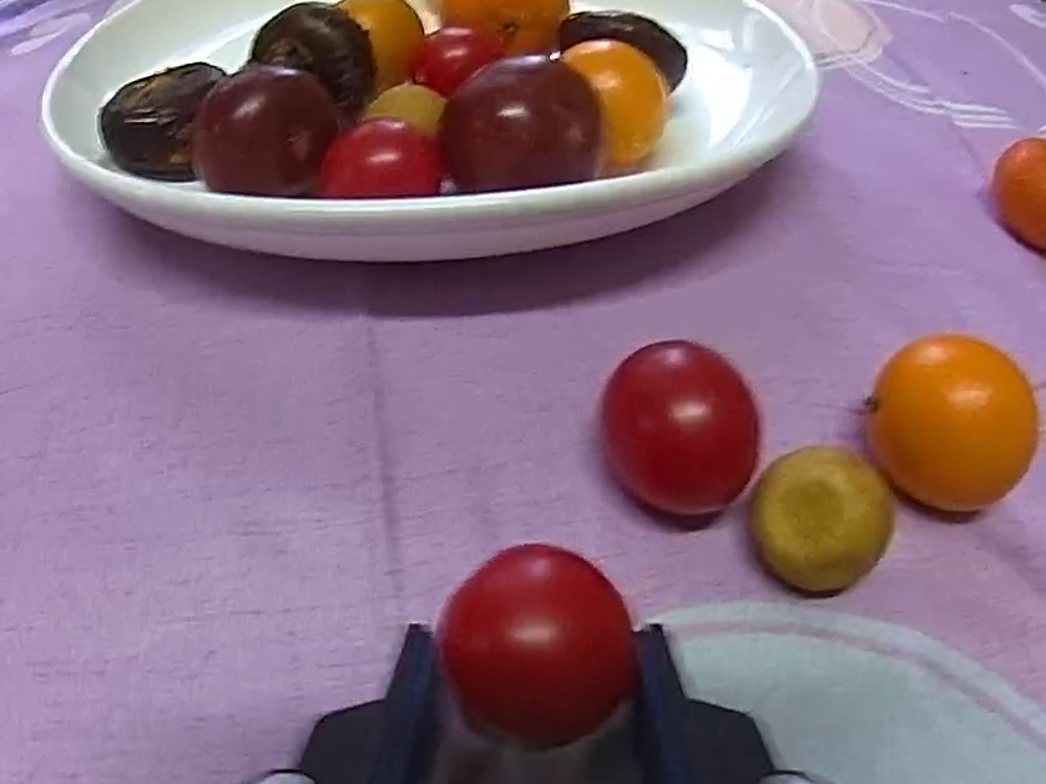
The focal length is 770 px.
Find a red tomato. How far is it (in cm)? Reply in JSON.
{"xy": [532, 633], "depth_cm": 10.6}
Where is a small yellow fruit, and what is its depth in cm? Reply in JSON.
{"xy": [824, 510], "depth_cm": 12.7}
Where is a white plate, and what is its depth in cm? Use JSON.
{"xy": [747, 94], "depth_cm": 23.2}
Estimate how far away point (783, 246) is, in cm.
20.4
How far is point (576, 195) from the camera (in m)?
0.15
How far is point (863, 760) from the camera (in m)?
0.12
